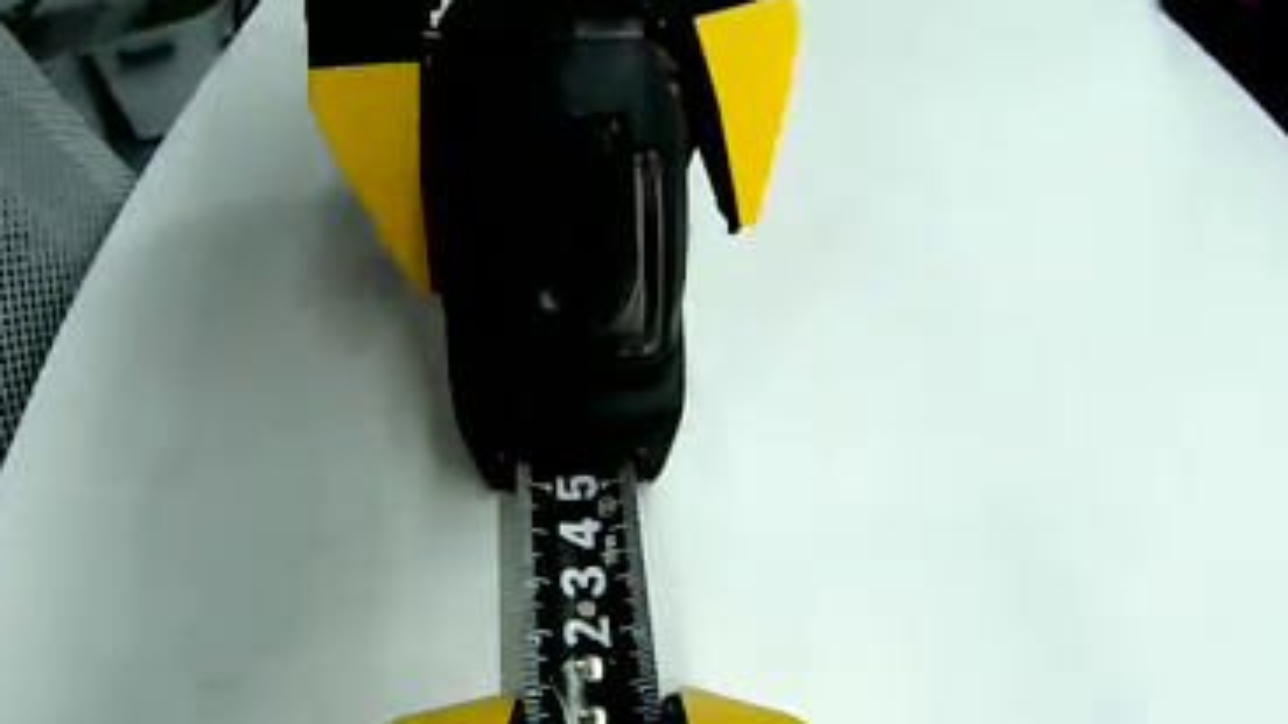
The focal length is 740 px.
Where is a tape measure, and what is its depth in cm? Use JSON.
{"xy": [582, 662], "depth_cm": 11.8}
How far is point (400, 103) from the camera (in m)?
0.131
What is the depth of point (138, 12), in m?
1.207
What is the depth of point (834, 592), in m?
0.140
